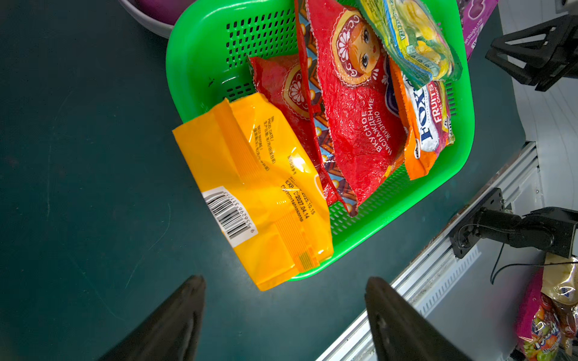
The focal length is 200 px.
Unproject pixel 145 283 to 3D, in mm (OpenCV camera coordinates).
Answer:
(-171, 124, 246)

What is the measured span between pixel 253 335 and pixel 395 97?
1.208 feet

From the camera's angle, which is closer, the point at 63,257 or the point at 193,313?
the point at 193,313

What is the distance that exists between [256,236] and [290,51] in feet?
0.772

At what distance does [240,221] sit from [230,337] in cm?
24.8

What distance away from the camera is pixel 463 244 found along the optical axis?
455 millimetres

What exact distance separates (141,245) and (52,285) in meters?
0.086

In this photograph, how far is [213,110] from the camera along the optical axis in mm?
125

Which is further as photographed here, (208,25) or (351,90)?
(351,90)

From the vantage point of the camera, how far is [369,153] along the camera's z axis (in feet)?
0.773

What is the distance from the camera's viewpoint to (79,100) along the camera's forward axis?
0.212 m

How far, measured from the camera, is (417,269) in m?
0.426

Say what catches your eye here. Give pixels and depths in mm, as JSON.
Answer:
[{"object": "yellow bag", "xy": [259, 187], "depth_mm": 135}, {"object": "green basket", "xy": [175, 62], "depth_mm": 161}]

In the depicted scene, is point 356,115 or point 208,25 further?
point 356,115

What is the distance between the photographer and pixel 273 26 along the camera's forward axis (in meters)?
0.214

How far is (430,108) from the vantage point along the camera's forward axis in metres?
0.243

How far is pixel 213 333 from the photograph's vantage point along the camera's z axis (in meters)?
0.281

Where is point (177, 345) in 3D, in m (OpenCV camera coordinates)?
(-0.041, 0.061, 0.077)
